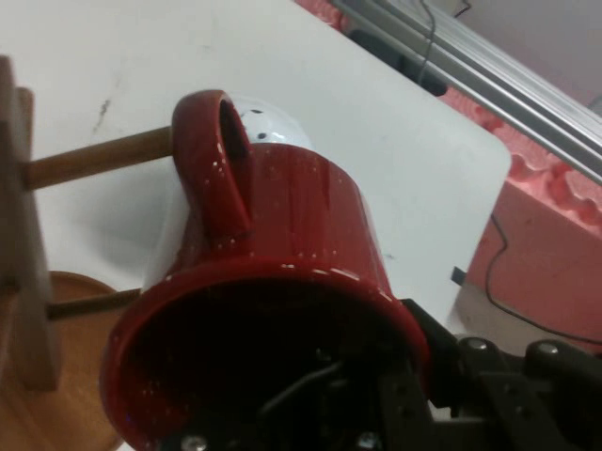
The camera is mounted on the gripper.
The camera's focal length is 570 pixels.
When pixel (41, 291) and pixel (97, 55) are compared by distance to the camera, the closer is pixel (41, 291).
In camera coordinates, pixel (207, 236) has a depth of 14 centimetres.
Of pixel (585, 98) and pixel (446, 346), the shallower in depth is pixel (446, 346).
Looking through the camera, pixel (132, 53) is about 59 centimetres away.
Pixel (579, 282) lies at a distance from pixel (97, 55) of about 103 centimetres.
Going straight from pixel (585, 98) to pixel (207, 236) covers 107 centimetres.
In this image, the depth of pixel (579, 282) is roughly 119 centimetres.
